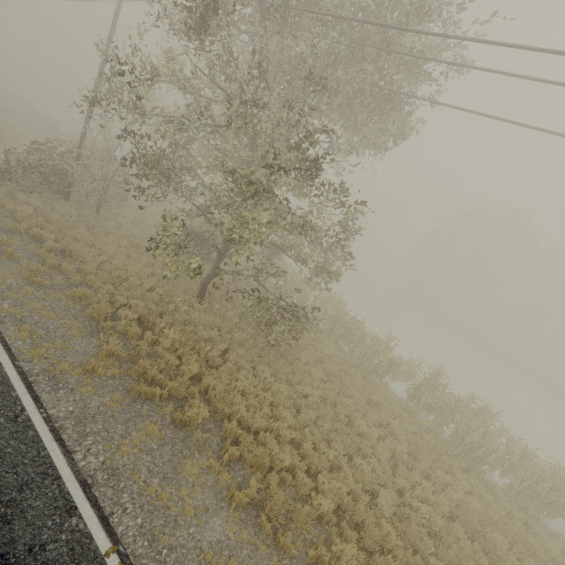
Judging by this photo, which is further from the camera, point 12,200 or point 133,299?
point 12,200

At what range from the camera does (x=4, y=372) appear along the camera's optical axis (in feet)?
21.5

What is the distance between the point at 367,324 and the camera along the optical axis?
23590 mm

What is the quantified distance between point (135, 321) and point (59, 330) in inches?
81.6

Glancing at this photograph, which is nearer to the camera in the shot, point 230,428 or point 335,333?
point 230,428

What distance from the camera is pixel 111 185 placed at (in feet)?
51.9

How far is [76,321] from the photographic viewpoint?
910cm

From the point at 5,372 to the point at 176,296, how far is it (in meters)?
6.69

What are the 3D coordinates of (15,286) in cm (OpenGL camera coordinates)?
(-879, -12, -937)

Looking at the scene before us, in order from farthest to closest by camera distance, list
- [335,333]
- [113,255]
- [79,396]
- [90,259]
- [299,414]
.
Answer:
[335,333] > [113,255] > [90,259] > [299,414] > [79,396]

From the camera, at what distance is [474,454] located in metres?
11.1

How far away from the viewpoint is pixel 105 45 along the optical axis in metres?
9.28

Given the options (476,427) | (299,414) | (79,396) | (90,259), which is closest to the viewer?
(79,396)

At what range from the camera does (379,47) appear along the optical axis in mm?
7728

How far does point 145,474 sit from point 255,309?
243 inches

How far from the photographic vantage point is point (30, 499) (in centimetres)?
484

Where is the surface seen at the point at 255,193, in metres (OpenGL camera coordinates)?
(-0.72, 2.41, -7.73)

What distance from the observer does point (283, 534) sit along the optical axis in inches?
246

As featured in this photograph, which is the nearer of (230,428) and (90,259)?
(230,428)

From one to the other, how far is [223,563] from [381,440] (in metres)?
6.83

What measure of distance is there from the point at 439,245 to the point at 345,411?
34443 mm
